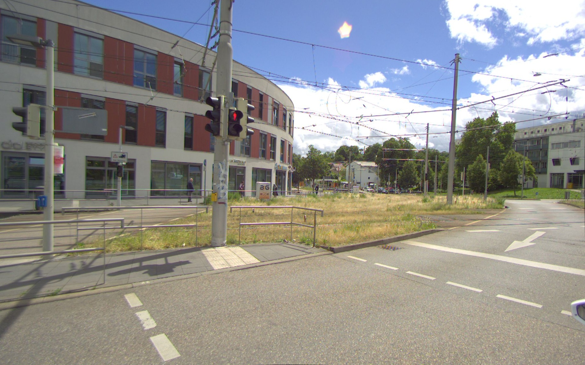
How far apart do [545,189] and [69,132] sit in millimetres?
75176

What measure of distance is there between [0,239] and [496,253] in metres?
12.1

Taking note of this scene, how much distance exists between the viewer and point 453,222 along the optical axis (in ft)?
39.5

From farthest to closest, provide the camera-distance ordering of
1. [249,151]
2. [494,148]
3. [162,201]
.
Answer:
[494,148]
[249,151]
[162,201]

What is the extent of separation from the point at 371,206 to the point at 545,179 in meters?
76.9

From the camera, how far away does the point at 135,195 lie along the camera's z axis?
21.9 m

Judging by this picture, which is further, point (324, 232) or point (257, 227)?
point (257, 227)

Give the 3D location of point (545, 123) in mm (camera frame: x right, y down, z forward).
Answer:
(66298, -15416, 79247)

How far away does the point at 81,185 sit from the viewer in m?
19.7

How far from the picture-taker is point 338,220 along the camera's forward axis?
12.0 meters

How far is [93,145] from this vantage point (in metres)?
20.0

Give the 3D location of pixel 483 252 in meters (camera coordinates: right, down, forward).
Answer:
(4.25, 1.48, 6.74)

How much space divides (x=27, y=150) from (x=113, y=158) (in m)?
7.99

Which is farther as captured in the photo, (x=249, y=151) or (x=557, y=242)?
(x=249, y=151)

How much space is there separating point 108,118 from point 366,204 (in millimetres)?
18356

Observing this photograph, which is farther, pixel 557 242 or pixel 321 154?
pixel 321 154

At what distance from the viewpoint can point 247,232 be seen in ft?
28.1

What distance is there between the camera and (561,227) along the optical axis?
11.2 meters

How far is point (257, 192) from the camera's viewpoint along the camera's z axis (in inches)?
857

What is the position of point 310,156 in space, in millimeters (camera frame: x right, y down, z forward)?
(2691, -4555, 49797)

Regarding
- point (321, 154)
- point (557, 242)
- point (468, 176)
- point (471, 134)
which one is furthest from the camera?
point (471, 134)

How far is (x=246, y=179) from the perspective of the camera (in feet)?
100

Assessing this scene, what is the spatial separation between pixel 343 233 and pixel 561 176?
84839 millimetres
